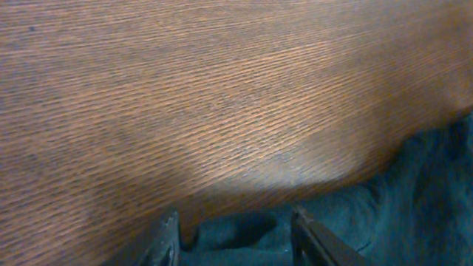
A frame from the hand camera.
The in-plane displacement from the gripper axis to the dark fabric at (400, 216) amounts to 11.0 cm right and 4.8 cm down.
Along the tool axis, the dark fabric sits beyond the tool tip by 4.8 cm.
